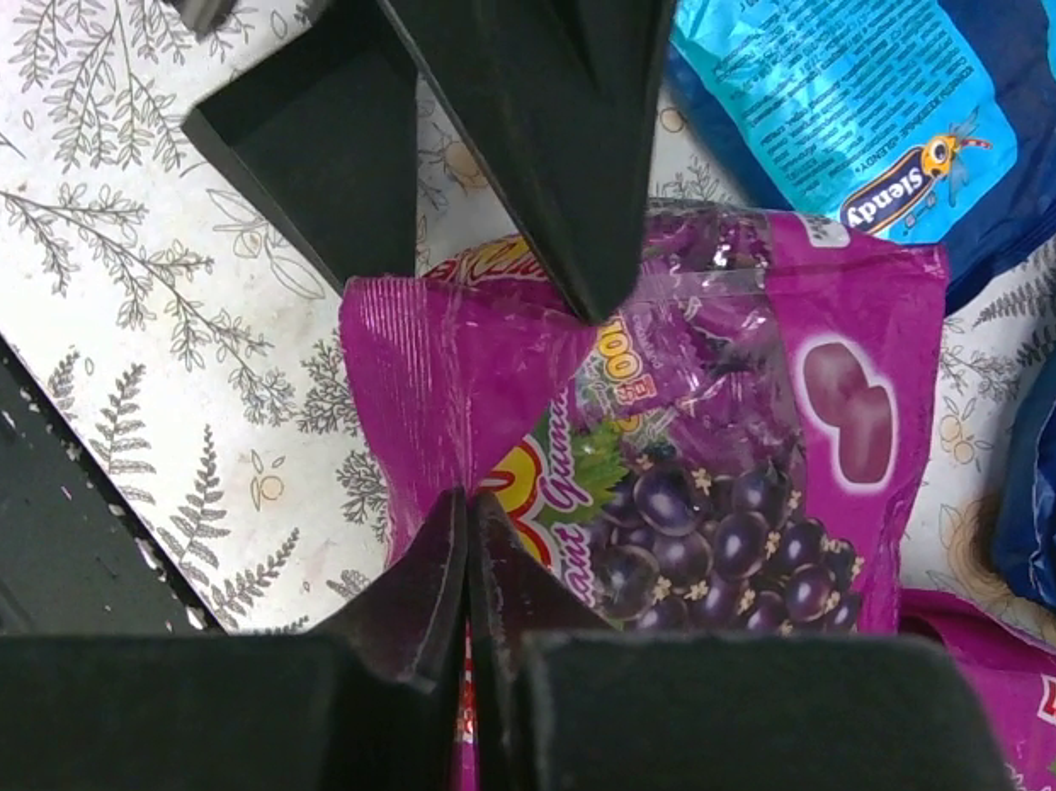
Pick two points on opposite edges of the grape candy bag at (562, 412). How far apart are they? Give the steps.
Physical size ≈ 12.0 cm
Opposite edges: (357, 404), (928, 427)
Apparent size = √((928 - 357)² + (427 - 404)²) = 571 px
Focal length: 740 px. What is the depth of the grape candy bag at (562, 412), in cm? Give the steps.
Distance = focal length · physical size / apparent size = 740 · 12.0 / 571 = 15.6 cm
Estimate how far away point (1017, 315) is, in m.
0.272
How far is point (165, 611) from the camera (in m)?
0.229
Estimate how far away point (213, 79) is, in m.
0.236
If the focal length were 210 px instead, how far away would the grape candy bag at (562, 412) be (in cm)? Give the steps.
Distance = focal length · physical size / apparent size = 210 · 12.0 / 571 = 4.4 cm
